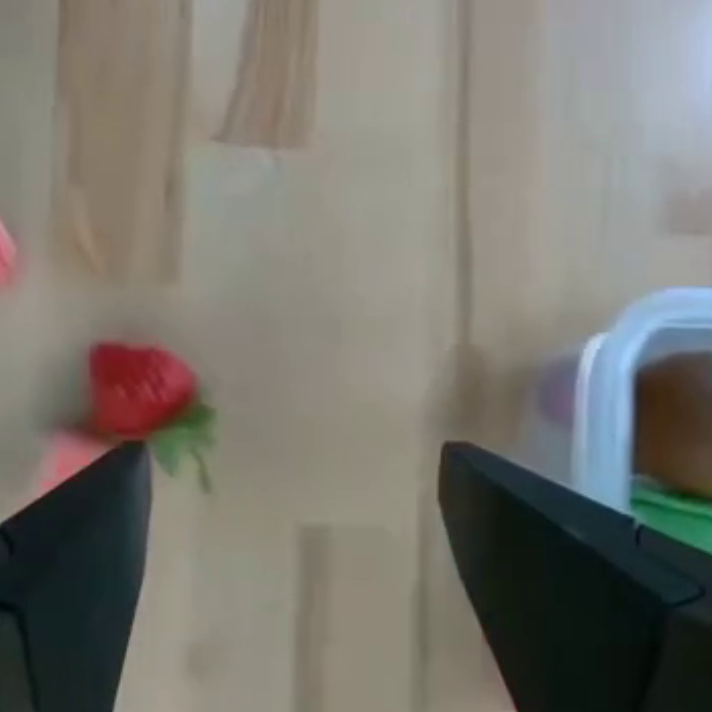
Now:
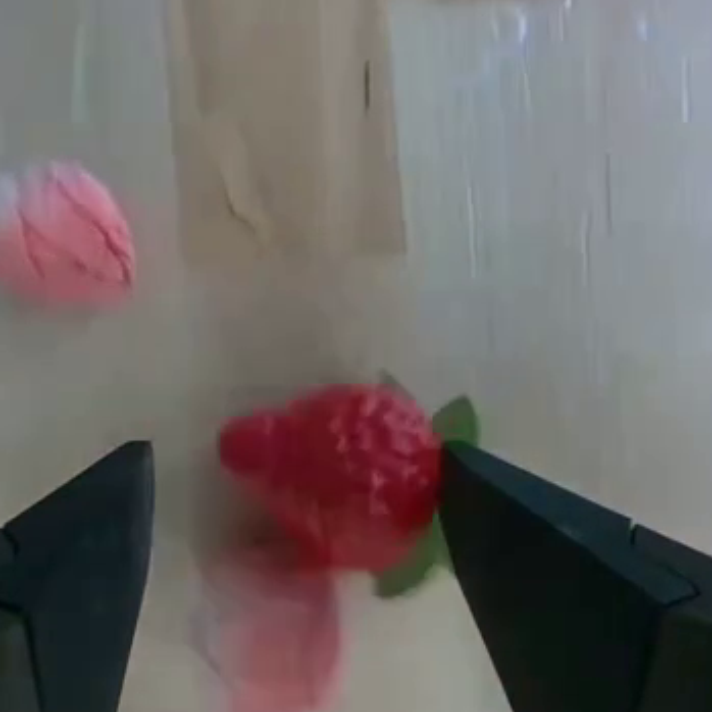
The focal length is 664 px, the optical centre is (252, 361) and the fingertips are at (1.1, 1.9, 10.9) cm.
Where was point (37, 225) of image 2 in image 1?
out of view
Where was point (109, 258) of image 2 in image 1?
[1, 264]
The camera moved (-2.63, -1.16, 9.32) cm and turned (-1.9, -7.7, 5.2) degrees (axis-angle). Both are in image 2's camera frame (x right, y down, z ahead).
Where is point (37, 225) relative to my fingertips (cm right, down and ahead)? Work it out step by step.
In image 1: out of view, so can't triangulate
Depth by eye ≈ 10.9 cm
Right of the camera = (x - centre x) × depth / focal length = (37 - 252) × 10.9 / 664 = -3.5 cm
Down from the camera = (y - centre y) × depth / focal length = (225 - 361) × 10.9 / 664 = -2.2 cm
From the fingertips = (right, down, depth) - fingertips = (-3.5, -2.2, 10.9) - (1.1, 1.9, 10.9) = (-4.6, -4.1, 0.0) cm
Is that point where the fingertips would close? no
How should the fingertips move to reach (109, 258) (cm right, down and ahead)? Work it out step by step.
In image 1: (1, 264)
Lens distortion: small, but the parallax is too slight for a reliable depth
Depth by eye ≈ 11.5 cm
Right of the camera = (x - centre x) × depth / focal length = (109 - 252) × 11.5 / 664 = -2.5 cm
Down from the camera = (y - centre y) × depth / focal length = (258 - 361) × 11.5 / 664 = -1.8 cm
From the fingertips = (right, down, depth) - fingertips = (-2.5, -1.8, 11.5) - (1.1, 1.9, 10.9) = (-3.6, -3.7, 0.6) cm
Is that point where the fingertips would close? no
